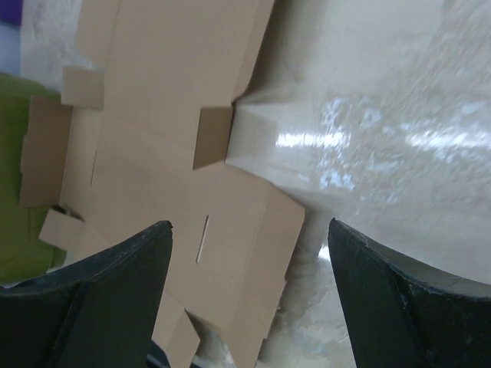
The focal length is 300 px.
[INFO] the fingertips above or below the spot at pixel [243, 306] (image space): Above.
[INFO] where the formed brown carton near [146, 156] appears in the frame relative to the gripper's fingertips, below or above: Above.
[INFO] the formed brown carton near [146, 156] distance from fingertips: 29 centimetres.
